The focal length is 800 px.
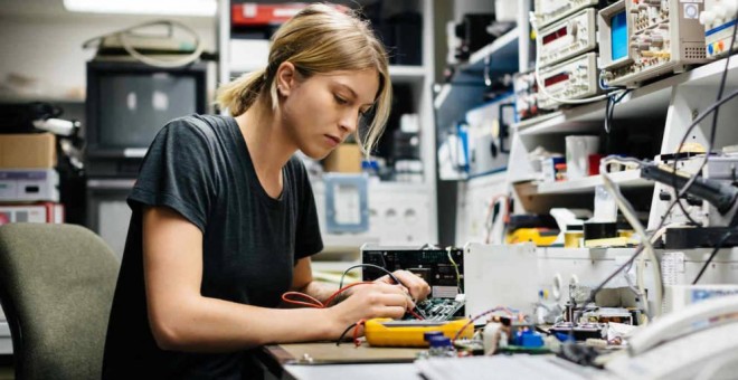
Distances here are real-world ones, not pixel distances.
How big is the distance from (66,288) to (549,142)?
1.52m

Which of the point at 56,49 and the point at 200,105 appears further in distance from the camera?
the point at 56,49

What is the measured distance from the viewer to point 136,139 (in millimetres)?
3549

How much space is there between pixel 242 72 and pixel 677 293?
9.49ft

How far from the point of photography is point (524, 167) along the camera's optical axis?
8.40ft

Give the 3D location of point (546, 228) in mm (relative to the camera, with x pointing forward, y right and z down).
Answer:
(2469, 548, 119)

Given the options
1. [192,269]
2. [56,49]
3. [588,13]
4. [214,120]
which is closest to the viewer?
[192,269]

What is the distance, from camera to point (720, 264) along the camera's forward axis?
51.0 inches

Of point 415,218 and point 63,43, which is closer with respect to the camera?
point 415,218

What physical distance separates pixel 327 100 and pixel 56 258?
0.80 meters

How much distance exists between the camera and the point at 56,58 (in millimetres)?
4363

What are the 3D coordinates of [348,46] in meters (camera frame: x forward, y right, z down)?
(1.57, -0.04, -0.28)

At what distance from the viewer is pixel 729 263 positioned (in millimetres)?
1279

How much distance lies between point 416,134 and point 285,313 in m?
2.49

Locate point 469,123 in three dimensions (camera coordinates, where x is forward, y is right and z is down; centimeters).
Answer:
(333, 42, -28)

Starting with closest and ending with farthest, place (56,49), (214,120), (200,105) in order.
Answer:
(214,120)
(200,105)
(56,49)

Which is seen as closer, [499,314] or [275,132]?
[499,314]

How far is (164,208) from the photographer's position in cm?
137

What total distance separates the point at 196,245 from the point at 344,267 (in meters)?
2.06

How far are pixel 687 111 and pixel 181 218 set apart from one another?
108 centimetres

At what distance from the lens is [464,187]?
347cm

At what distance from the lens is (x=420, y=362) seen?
1.04m

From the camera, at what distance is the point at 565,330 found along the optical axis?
4.37 ft
